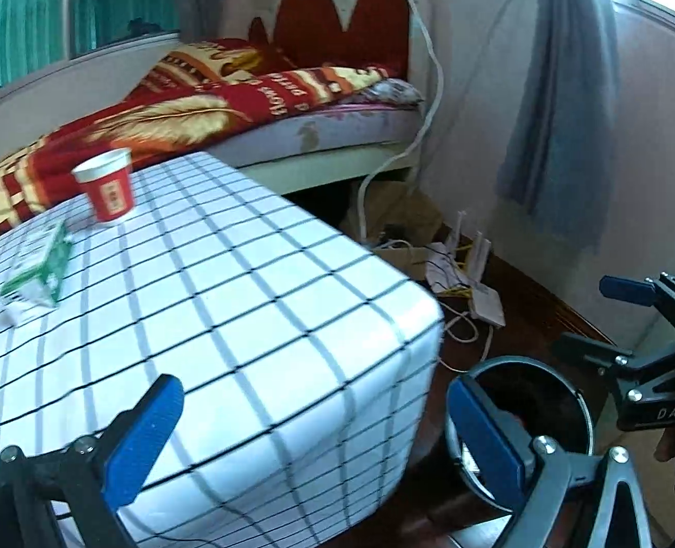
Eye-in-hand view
**Question:** How far is the spot at (432, 52) from me, looking through this camera?
[A] 143.3 centimetres
[B] 33.5 centimetres
[C] 296.6 centimetres
[D] 69.2 centimetres
**Answer:** D

**Question:** Am I right that the spot at (287, 469) is closer to the camera than the spot at (351, 165), or not?
[A] Yes
[B] No
**Answer:** A

**Question:** Depth check: which is nearer the camera, the spot at (263, 64) or the spot at (295, 349)?
[A] the spot at (295, 349)
[B] the spot at (263, 64)
**Answer:** A

**Question:** Is the separation between the spot at (532, 485) and the camera under 3 centimetres?
[A] No
[B] Yes
**Answer:** A

**Question:** How far off is the spot at (428, 165) from whoever took this picture?
[A] 103.6 centimetres
[B] 69.9 centimetres
**Answer:** A

